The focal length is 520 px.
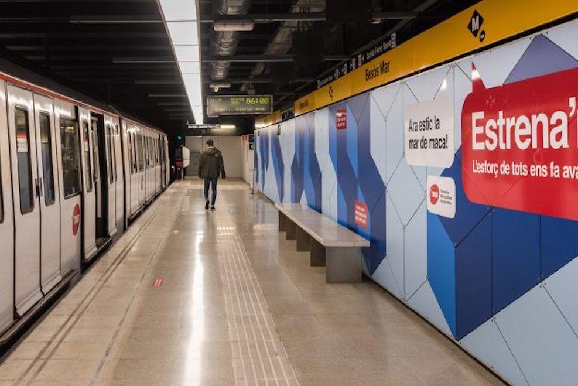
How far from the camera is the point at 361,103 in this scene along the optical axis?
5978mm

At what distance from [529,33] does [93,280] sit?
4.47 meters

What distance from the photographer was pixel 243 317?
173 inches

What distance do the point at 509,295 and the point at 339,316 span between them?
162 cm

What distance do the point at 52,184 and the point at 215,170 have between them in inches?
299

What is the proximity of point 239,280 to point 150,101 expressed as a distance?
13.4 m

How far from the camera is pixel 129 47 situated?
870cm

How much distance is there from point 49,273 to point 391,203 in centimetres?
330

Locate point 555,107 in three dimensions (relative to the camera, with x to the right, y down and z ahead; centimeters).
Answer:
(133, -44, 278)

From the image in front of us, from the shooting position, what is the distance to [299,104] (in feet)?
32.6

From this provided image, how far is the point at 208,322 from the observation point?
4232mm

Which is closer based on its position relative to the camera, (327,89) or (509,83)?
(509,83)

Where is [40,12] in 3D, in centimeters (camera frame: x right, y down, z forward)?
(-347, -253, 671)

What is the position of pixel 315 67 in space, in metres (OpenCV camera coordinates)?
(0.41, -2.00, 8.21)

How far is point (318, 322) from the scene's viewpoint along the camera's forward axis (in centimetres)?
436

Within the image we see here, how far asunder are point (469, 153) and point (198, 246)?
4773 mm

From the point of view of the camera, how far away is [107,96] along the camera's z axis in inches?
584

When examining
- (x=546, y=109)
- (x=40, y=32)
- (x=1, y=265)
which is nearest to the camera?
(x=546, y=109)

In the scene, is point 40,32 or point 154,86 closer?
point 40,32

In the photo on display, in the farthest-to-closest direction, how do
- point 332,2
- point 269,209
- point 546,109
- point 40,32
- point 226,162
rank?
point 226,162 > point 269,209 > point 40,32 > point 332,2 > point 546,109

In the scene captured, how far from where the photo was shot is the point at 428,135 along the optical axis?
4198 millimetres

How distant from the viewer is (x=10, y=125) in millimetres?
3633

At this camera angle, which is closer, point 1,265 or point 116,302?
point 1,265
